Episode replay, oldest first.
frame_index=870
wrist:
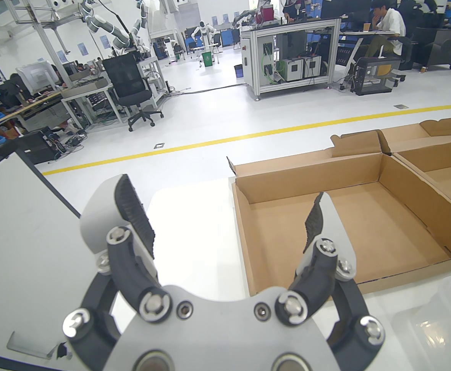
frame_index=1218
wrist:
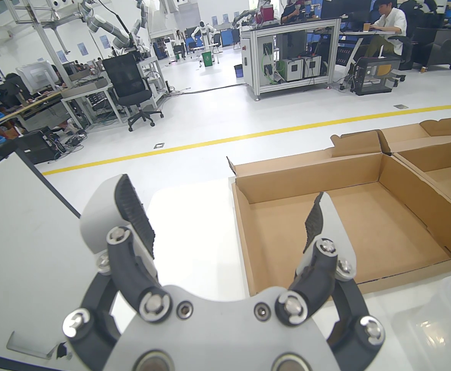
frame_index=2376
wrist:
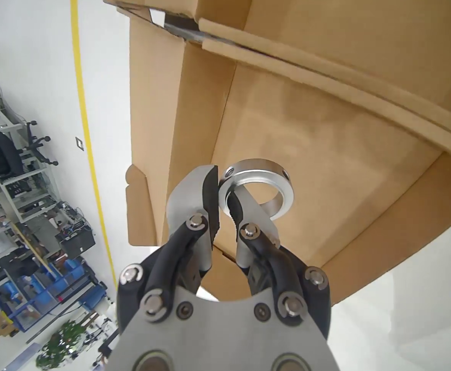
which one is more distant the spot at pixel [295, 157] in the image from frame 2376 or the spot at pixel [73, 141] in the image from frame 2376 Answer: the spot at pixel [73, 141] in the image from frame 2376
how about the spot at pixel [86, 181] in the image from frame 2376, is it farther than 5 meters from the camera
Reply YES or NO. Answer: NO
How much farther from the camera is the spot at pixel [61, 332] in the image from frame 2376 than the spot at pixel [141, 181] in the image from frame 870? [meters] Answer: 1.2 meters
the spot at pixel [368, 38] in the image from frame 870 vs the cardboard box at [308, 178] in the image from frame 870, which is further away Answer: the spot at pixel [368, 38] in the image from frame 870
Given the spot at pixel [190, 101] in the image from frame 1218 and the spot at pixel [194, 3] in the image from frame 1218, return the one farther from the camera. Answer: the spot at pixel [194, 3] in the image from frame 1218
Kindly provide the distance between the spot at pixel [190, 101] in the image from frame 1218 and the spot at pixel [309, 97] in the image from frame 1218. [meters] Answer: approx. 2.1 meters
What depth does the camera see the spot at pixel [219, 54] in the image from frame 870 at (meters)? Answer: approx. 6.0 meters
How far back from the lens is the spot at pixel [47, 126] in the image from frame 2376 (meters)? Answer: approx. 2.0 meters
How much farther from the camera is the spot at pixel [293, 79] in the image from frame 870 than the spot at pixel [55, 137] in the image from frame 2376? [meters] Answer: 0.7 meters
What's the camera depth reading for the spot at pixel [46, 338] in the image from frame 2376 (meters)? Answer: approx. 2.8 meters
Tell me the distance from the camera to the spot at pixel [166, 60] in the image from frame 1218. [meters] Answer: approx. 6.2 meters
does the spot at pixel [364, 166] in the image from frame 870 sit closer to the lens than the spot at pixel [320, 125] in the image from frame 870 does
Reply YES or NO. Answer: YES
